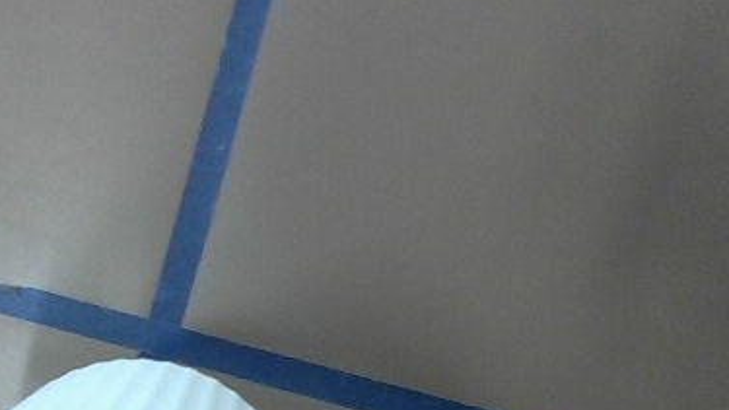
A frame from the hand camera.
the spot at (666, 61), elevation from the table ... 0.00 meters
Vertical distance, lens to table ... 0.26 meters
